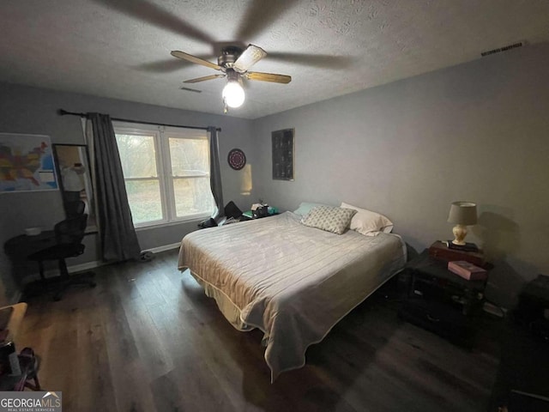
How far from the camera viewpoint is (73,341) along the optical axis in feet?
5.90

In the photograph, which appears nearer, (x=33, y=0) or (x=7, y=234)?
(x=33, y=0)

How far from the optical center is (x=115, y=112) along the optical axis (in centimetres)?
302

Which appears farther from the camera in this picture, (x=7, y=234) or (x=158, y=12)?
(x=7, y=234)

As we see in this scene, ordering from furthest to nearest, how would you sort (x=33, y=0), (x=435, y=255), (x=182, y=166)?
(x=182, y=166)
(x=435, y=255)
(x=33, y=0)

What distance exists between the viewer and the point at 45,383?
4.71 ft

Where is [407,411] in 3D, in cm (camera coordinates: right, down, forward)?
(78, 120, 125)

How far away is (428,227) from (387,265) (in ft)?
2.16

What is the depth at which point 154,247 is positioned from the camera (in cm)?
363

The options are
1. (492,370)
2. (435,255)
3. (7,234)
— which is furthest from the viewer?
(7,234)

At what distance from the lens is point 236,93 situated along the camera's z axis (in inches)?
67.8

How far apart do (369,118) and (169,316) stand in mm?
3184

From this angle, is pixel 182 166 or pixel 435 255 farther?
pixel 182 166

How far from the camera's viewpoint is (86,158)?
2895 mm

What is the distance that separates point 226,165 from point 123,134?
1.67 metres

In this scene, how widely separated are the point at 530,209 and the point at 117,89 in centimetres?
442

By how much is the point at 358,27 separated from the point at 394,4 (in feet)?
0.81

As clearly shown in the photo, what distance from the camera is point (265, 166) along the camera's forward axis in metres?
4.39

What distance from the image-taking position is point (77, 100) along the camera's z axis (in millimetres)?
2762

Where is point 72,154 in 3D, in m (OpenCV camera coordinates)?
(-2.64, -0.67, 2.80)

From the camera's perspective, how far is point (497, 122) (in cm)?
190

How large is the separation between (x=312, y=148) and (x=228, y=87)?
6.45ft

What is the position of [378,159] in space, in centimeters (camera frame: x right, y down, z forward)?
(131, -59, 269)
